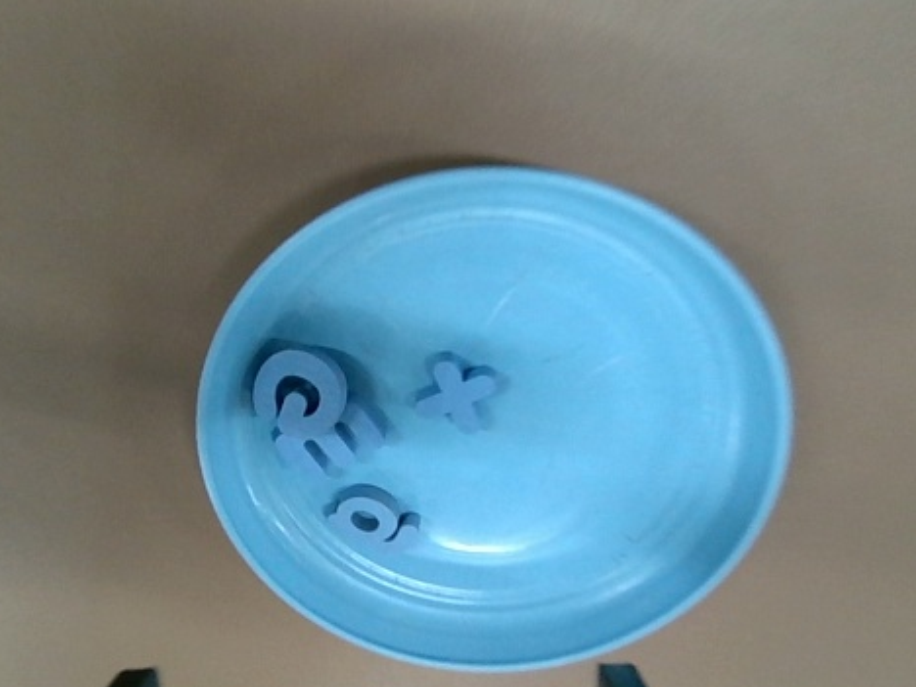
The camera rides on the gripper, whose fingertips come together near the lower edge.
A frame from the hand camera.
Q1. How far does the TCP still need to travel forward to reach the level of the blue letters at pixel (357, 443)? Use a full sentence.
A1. Ignoring sideways offset, the blue letters at pixel (357, 443) is ahead of the fingertips along the tool axis by 4.3 in.

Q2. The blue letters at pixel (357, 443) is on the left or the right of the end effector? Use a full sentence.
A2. Horizontally, the blue letters at pixel (357, 443) is offset from the gripper to the left.

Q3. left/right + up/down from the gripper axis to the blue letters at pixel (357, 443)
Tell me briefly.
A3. Move 0.5 in to the left and 1.4 in up.

